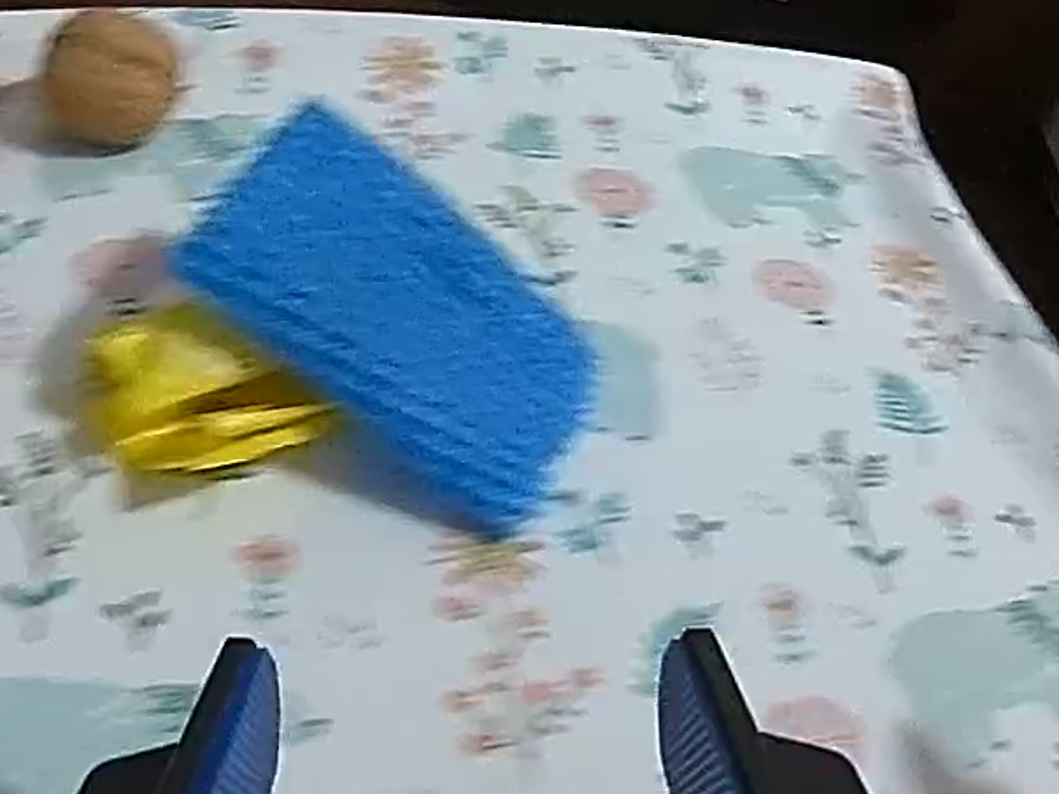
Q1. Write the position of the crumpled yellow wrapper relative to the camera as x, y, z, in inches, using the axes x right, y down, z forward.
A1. (-2.2, 0.1, 8.1)

